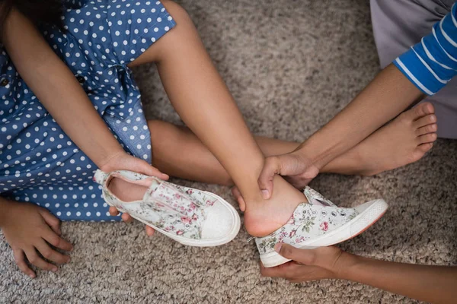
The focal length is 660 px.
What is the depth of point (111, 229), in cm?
106.7
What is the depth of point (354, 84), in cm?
114.4
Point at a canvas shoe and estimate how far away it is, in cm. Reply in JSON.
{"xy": [176, 210], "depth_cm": 91.2}
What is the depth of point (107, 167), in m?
0.938
